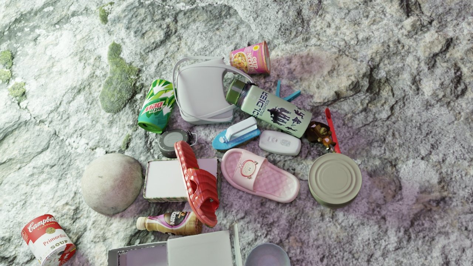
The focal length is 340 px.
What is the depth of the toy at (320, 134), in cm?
89.9
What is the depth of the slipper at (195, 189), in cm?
83.1
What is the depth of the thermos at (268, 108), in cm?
91.6
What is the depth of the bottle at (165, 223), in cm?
87.2
